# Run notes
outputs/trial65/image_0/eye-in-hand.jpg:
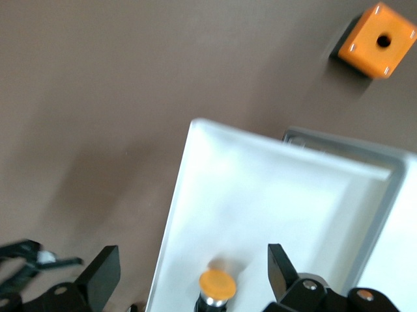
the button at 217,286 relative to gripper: right 1 inch, down 3 inches, forward 3 inches
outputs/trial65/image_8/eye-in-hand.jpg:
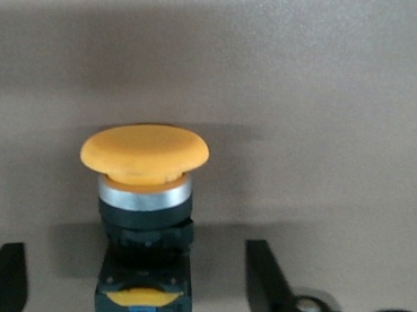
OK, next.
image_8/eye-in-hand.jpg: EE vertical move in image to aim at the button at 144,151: up
